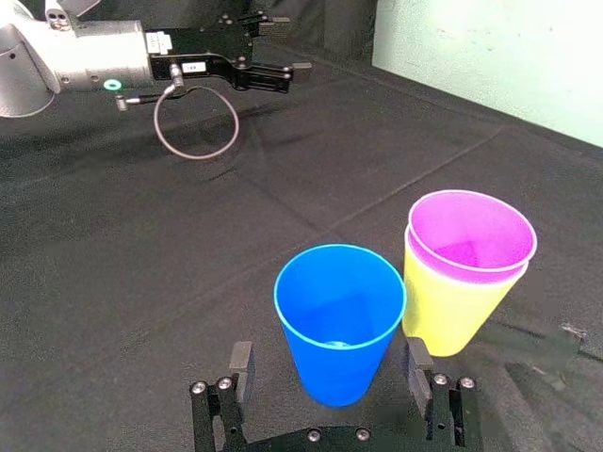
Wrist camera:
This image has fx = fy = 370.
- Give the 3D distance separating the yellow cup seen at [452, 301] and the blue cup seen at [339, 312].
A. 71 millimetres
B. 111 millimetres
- A. 71 millimetres
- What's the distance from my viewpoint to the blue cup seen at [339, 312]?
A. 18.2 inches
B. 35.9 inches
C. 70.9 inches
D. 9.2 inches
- D. 9.2 inches
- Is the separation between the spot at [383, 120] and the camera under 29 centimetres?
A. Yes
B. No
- B. No
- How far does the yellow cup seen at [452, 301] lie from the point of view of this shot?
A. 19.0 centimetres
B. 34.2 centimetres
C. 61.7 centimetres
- A. 19.0 centimetres
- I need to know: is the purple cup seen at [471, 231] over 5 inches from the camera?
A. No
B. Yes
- B. Yes
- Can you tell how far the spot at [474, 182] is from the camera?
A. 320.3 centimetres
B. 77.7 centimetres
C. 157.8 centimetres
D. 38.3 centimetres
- D. 38.3 centimetres
